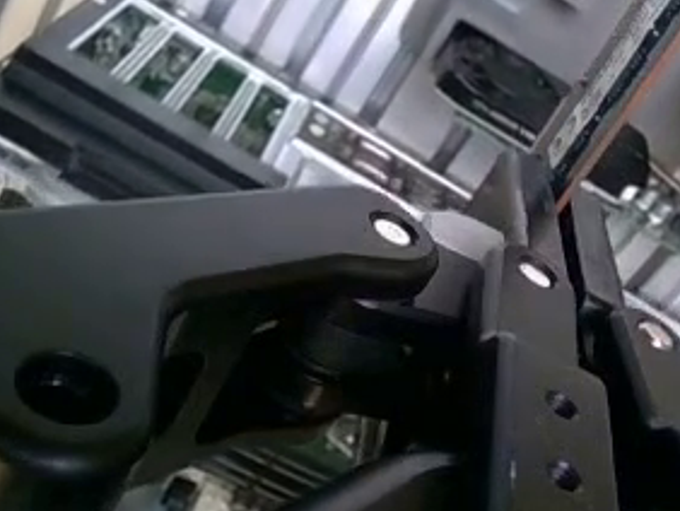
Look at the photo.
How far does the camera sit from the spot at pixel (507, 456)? Close to 8.0 centimetres.
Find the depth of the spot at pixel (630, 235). That's 44.8 centimetres.
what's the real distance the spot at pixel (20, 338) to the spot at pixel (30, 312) It's about 0.3 centimetres.
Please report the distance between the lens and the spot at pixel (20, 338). Roughly 7.3 centimetres.
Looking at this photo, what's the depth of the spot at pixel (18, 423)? Around 6.7 centimetres.
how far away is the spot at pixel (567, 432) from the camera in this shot 8.6 centimetres.
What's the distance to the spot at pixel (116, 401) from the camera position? Roughly 7.2 centimetres.
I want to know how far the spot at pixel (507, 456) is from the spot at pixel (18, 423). It's about 3.8 centimetres.
